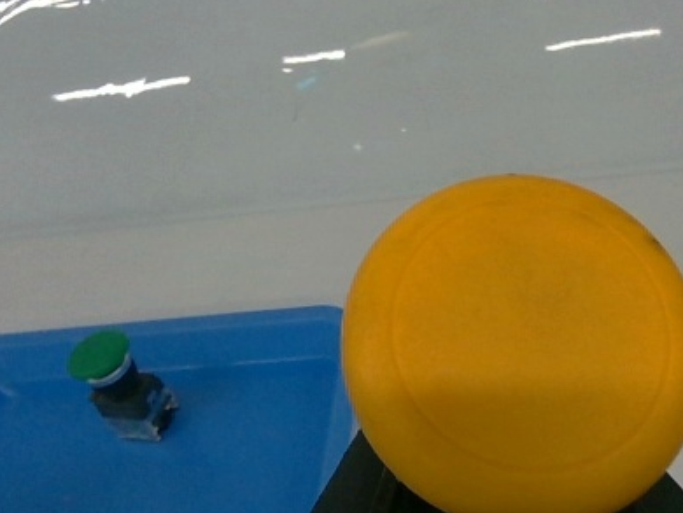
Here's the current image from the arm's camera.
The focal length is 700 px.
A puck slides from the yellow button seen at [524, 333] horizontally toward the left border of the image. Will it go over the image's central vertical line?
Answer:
Yes
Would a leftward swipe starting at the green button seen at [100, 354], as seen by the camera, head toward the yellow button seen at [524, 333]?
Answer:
No
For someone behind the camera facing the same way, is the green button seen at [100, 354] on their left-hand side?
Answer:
Yes
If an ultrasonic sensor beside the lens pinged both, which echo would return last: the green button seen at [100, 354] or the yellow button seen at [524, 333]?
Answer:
The green button
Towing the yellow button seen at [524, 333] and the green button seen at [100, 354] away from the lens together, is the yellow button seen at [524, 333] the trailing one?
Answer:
Yes
